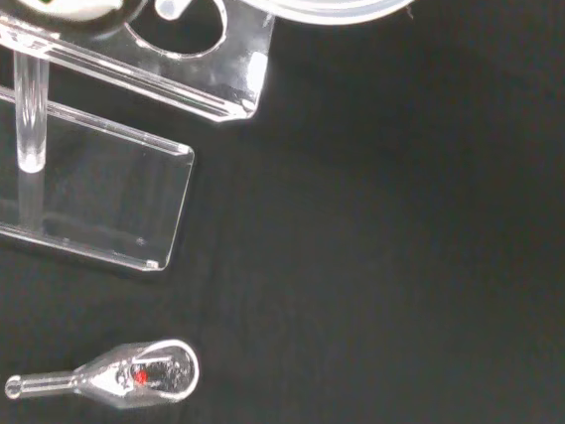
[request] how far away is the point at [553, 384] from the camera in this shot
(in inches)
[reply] Depth: 19.3in.
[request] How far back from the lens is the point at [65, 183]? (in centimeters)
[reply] 40.2cm.
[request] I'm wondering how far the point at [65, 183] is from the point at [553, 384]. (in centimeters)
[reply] Around 40.2cm.
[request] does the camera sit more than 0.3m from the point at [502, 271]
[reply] Yes.
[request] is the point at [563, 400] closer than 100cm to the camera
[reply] Yes.
